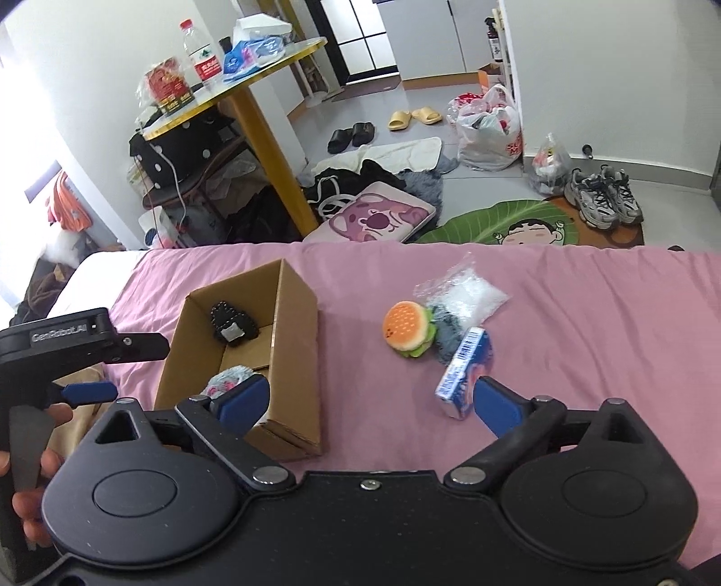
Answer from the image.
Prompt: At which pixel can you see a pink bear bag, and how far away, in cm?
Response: (378,221), 105.5 centimeters

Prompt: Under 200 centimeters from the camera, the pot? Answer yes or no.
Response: Not visible

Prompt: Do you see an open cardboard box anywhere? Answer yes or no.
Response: Yes

